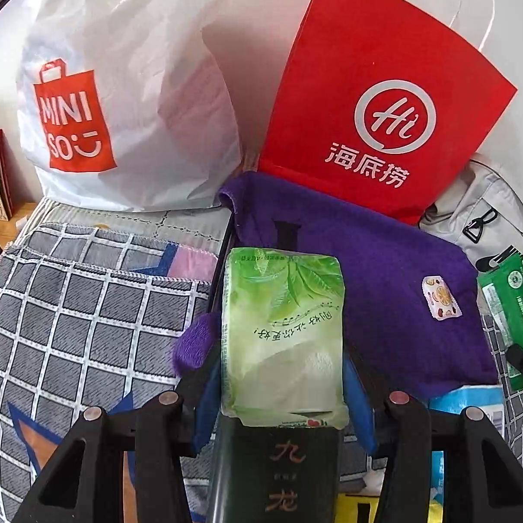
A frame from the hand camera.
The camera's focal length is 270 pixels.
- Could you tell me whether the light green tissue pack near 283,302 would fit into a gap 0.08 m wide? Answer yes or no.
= yes
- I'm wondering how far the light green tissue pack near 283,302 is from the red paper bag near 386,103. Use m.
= 0.216
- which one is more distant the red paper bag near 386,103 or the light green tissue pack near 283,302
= red paper bag
